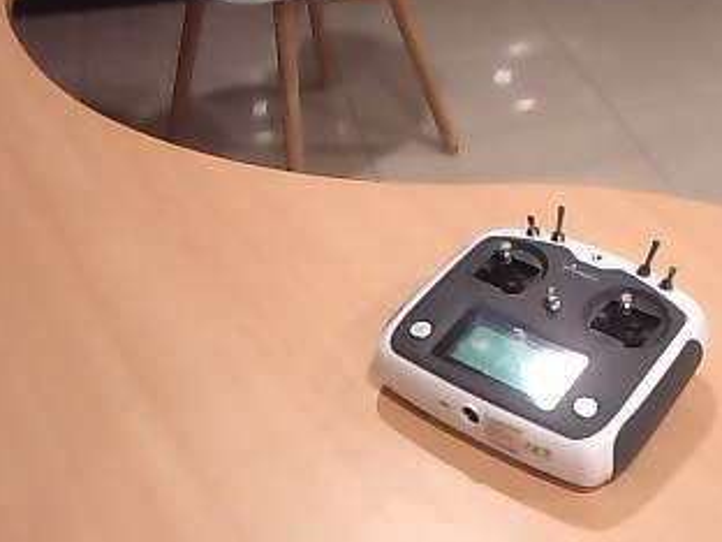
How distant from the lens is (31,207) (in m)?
0.864

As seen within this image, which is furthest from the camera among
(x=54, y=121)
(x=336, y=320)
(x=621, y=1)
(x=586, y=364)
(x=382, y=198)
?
(x=621, y=1)

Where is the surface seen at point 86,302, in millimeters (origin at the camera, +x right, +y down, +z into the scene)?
(-185, 21, 763)

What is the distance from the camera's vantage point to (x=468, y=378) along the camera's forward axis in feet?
1.991

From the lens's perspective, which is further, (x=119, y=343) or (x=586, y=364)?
(x=119, y=343)

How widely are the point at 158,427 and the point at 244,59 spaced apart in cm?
228.1

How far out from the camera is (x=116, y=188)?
879 millimetres

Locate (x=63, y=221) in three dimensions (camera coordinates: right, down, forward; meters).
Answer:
(-0.222, -0.038, 0.846)

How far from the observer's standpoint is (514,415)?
58.3 cm

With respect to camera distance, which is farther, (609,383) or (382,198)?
(382,198)

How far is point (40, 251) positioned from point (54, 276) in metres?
0.036

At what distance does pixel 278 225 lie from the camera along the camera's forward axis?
82.0 centimetres

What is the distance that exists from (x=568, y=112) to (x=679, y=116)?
26.7cm

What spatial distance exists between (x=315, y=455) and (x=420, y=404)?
0.067m

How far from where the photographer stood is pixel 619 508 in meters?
0.573

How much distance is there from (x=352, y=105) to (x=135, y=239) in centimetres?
180.5

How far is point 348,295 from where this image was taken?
2.452 ft

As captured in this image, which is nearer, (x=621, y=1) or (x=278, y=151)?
(x=278, y=151)

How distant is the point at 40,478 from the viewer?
2.080 feet

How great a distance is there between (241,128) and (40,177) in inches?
65.44

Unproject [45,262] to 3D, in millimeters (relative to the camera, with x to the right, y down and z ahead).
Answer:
(-224, -6, 805)

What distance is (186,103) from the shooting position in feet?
7.922

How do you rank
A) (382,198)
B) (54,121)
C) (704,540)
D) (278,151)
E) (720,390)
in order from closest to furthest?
(704,540) < (720,390) < (382,198) < (54,121) < (278,151)
